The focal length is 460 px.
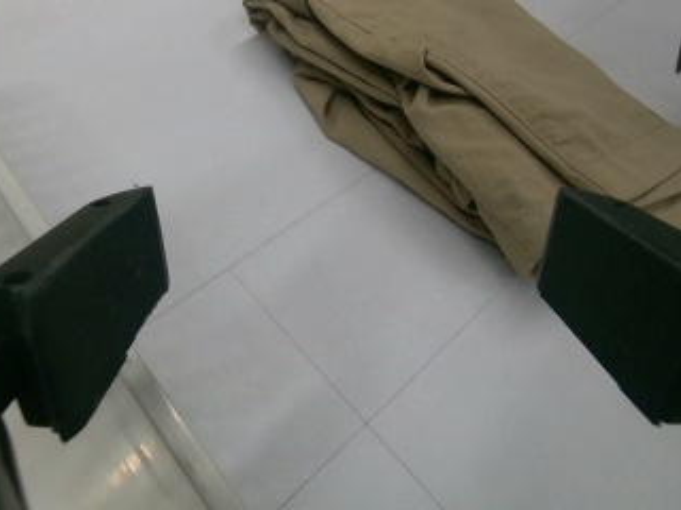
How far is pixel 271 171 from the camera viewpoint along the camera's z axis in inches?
9.75

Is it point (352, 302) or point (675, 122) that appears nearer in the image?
point (352, 302)

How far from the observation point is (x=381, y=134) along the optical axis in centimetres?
25.7

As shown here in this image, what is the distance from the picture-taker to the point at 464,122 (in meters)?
0.213

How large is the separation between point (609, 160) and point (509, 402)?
110mm

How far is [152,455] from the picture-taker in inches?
6.55

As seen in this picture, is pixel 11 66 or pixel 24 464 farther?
pixel 11 66

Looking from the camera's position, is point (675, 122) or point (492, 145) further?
point (675, 122)

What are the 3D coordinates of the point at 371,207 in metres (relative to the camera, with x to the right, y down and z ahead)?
(0.016, -0.025, 0.243)

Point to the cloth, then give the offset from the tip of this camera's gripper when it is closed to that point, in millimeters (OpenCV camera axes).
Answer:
(494,117), offset (70, -58, 104)

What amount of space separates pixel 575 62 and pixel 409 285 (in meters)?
0.151

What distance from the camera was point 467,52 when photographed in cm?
23.2

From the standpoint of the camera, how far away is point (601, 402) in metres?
0.203

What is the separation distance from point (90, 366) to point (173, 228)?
15.4 centimetres

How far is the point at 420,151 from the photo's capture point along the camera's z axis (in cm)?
24.8

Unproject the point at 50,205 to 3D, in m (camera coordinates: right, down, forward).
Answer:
(-0.142, -0.024, 0.218)

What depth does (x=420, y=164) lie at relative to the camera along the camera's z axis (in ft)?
0.815

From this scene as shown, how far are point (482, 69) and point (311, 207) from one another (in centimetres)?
10.4
